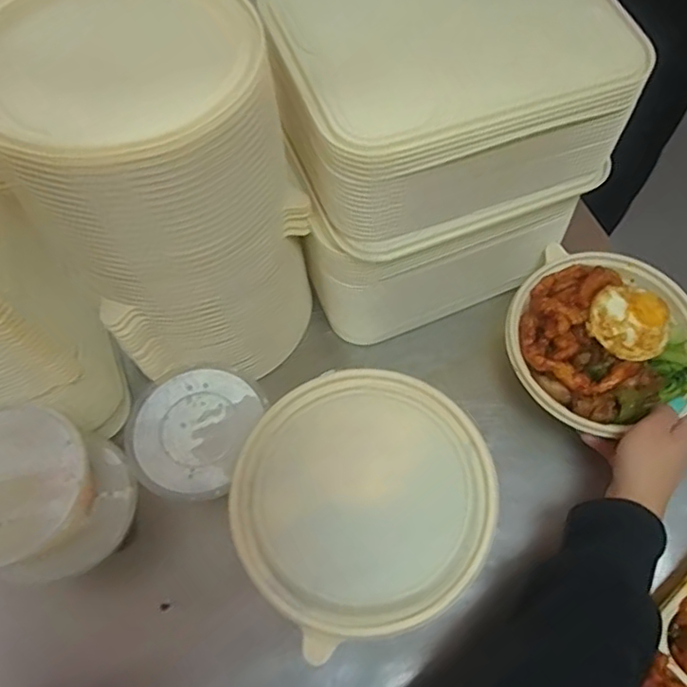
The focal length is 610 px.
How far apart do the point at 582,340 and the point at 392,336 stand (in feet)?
0.594

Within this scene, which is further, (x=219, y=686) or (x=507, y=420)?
(x=507, y=420)

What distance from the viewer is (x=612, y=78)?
1.318 feet

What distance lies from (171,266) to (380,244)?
0.149 m

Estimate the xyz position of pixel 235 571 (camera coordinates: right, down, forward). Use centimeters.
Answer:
(-8.7, 19.0, 51.8)

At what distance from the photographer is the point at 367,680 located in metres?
0.481

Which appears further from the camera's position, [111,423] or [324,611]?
[111,423]

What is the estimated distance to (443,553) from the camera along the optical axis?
1.290ft

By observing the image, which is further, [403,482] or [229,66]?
[403,482]

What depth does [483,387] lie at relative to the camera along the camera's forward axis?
584 mm

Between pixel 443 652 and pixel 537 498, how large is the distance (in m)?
0.150

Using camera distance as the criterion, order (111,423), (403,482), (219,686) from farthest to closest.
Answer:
1. (111,423)
2. (219,686)
3. (403,482)

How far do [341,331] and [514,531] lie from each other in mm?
240

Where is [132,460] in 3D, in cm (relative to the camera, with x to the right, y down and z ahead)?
(-16.5, 9.3, 50.7)

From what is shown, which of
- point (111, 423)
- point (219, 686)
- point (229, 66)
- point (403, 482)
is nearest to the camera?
point (229, 66)

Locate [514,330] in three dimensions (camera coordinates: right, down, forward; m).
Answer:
(0.156, -0.012, 0.541)

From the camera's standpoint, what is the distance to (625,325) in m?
0.508

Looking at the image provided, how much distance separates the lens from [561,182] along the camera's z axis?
481 millimetres

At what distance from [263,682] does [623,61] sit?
53.9cm

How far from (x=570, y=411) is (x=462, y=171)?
8.80 inches

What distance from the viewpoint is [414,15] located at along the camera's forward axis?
17.56 inches

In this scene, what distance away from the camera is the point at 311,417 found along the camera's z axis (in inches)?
17.23

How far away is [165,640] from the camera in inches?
20.06
